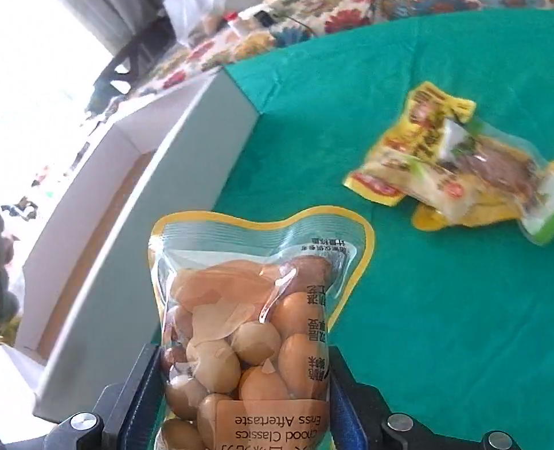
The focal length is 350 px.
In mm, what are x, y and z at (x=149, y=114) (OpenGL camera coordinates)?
(-217, 198, -565)

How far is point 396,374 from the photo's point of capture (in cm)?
22.4

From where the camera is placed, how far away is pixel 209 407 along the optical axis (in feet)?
0.262

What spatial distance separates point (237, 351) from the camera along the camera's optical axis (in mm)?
88

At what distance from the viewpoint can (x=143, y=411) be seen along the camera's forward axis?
0.247ft

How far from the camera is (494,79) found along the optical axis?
328mm

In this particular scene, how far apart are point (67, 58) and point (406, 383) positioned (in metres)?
2.159

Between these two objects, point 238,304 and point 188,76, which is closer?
point 238,304

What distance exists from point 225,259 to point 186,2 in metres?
1.588

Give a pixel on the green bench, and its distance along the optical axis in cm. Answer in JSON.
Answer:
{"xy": [501, 341], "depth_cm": 19.7}

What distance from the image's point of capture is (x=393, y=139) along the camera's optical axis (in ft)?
1.040

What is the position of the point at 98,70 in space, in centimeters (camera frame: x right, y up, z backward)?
(-98.4, 92.2, -168.7)

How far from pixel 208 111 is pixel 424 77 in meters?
0.280

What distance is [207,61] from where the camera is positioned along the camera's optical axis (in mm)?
1095

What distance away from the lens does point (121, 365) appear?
1.055ft

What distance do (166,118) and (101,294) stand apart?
14.03 inches

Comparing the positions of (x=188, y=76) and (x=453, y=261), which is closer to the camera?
(x=453, y=261)

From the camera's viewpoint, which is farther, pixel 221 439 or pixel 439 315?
pixel 439 315
